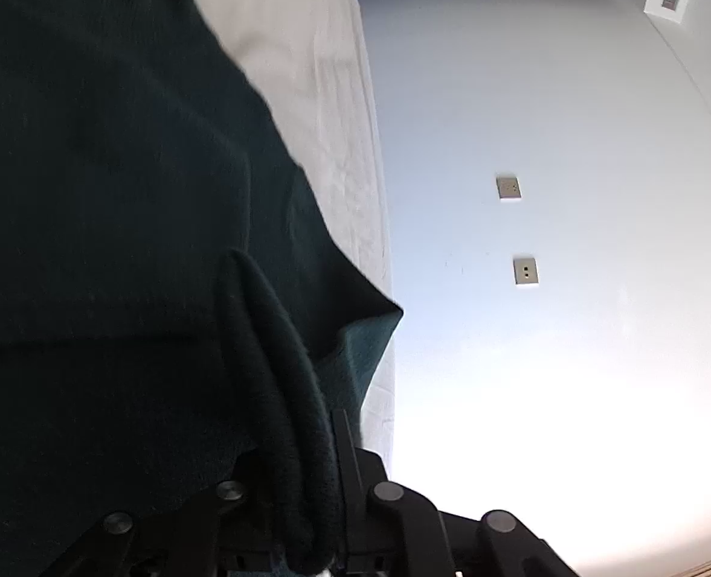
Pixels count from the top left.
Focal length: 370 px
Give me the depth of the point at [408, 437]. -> approximately 47.0 in
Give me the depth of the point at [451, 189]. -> approximately 49.8 in
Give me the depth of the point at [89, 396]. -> approximately 3.4 in
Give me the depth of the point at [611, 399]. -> approximately 40.3 in
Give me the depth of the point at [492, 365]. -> approximately 45.5 in
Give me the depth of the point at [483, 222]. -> approximately 48.2 in
